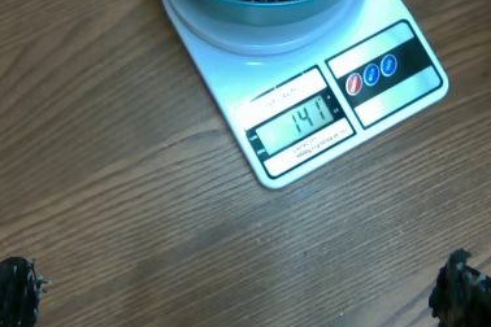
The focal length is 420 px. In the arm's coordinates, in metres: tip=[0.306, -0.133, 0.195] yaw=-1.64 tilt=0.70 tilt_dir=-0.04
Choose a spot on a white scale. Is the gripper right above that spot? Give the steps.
White scale: at (346, 94)
Spot straight below the gripper: (247, 251)
Gap right in the image: about 0.068 m
Gap up in the image: about 0.107 m
Image right, in the arm's axes = (cos(yaw), sin(yaw)) = (cos(-1.64), sin(-1.64)) = (-0.069, -0.998)
Image up, in the arm's axes = (-sin(yaw), cos(yaw)) = (0.998, -0.069)
Move = gap right * image right + gap up * image up = 0.068 * (-0.069, -0.998) + 0.107 * (0.998, -0.069) = (0.102, -0.075) m
New position = tip + move = (0.306, -0.133) + (0.102, -0.075) = (0.408, -0.208) m
Distance to move = sqrt(0.102^2 + (-0.075)^2) = 0.127 m
Lined up (within 0.02 m)? 0.127 >= 0.02, so no
